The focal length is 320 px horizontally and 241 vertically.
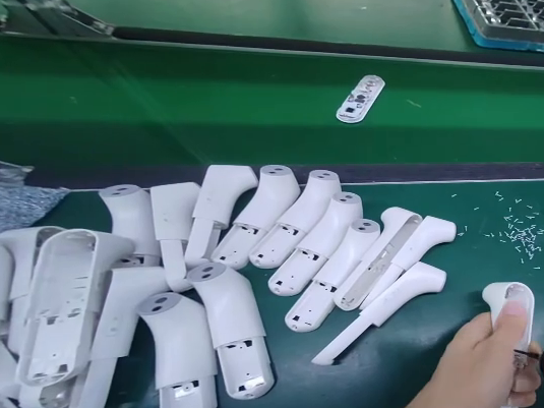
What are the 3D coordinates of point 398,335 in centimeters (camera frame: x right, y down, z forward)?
(9.3, 15.2, 25.9)

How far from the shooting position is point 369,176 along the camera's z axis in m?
0.392

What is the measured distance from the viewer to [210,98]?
762 mm

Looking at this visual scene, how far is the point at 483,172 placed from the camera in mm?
348

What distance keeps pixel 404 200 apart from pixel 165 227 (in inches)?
8.59

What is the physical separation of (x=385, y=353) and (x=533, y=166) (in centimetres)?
35.1

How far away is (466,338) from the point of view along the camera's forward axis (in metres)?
0.172

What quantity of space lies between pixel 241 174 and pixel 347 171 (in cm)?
10.7

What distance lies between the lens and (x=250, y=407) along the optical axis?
26.3 centimetres

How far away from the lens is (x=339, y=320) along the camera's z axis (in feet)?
0.950

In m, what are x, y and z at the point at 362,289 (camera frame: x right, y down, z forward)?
(0.067, 0.098, 0.286)

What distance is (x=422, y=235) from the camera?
286 mm

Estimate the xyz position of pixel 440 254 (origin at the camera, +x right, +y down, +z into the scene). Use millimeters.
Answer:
(153, 62, 300)

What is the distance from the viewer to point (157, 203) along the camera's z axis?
382 millimetres

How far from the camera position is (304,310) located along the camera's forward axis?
0.969 feet
